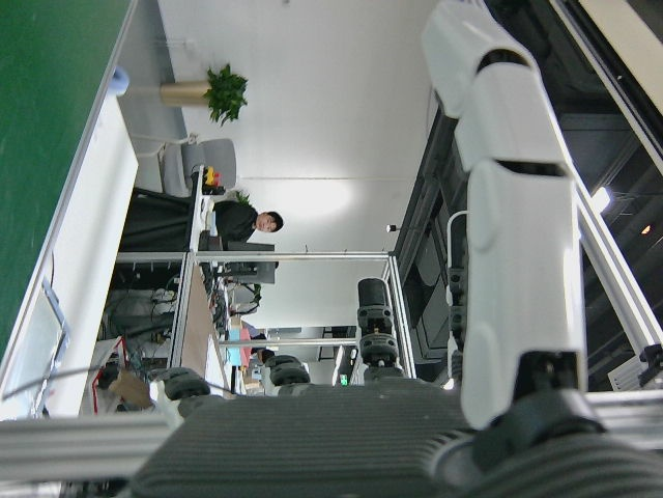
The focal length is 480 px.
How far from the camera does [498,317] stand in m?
0.102

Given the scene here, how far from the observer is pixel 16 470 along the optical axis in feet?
1.589

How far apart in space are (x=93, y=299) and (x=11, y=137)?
972 mm

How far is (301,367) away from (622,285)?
0.619m

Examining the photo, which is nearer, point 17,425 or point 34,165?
point 34,165

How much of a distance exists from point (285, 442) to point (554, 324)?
6.1 cm

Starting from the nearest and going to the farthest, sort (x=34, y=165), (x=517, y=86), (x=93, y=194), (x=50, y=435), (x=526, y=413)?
(x=526, y=413), (x=517, y=86), (x=34, y=165), (x=50, y=435), (x=93, y=194)

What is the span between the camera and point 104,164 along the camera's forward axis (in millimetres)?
1379

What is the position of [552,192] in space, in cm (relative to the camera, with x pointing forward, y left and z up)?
(11.1, -5.1, 1.4)

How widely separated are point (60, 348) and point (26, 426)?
485mm

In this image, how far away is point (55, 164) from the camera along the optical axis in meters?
0.506

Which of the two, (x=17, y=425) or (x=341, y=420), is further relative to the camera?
(x=17, y=425)

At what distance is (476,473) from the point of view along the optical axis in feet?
0.308

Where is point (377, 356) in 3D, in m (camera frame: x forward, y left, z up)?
(0.223, -0.021, -0.048)

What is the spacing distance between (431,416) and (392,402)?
0.034ft

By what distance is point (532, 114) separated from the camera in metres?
0.159

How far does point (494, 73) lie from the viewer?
17.3 cm

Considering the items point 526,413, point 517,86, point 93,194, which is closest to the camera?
point 526,413

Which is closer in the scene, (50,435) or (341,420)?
(341,420)

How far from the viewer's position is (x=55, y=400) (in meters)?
1.040

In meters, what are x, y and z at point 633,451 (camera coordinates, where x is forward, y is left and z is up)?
(0.081, -0.051, -0.034)

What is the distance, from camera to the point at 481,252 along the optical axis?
113 millimetres

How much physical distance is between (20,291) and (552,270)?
454 mm
